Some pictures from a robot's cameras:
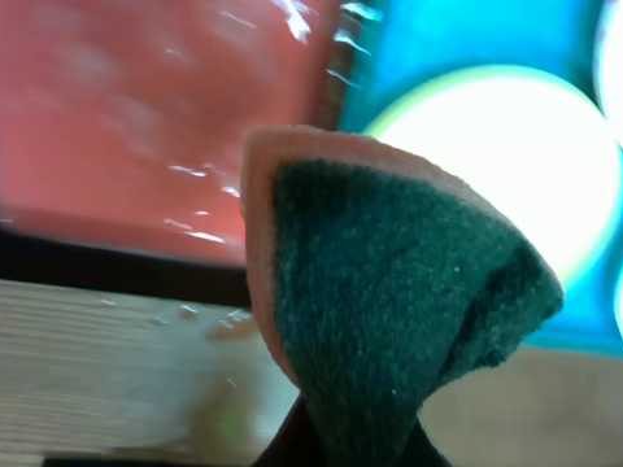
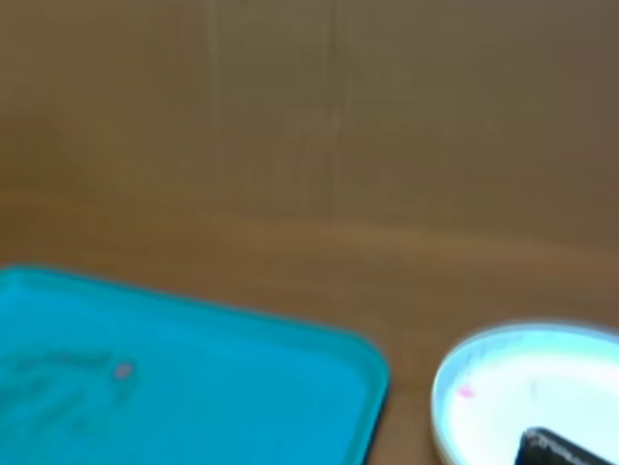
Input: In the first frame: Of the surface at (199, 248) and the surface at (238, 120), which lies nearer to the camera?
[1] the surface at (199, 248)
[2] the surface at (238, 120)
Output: [2] the surface at (238, 120)
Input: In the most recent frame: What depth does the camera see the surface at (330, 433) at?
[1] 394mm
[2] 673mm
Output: [1] 394mm
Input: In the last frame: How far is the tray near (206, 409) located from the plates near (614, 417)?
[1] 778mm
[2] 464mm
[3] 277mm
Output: [3] 277mm
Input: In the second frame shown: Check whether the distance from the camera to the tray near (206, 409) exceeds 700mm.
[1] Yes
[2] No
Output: [2] No
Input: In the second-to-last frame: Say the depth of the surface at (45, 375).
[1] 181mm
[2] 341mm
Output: [2] 341mm
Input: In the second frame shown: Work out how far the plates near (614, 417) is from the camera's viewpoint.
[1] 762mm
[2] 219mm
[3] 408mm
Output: [3] 408mm
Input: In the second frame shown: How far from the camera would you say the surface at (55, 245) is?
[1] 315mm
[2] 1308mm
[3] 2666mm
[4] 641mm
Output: [4] 641mm
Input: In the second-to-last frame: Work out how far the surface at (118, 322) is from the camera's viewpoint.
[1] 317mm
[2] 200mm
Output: [1] 317mm
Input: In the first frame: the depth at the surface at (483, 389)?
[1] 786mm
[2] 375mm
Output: [2] 375mm
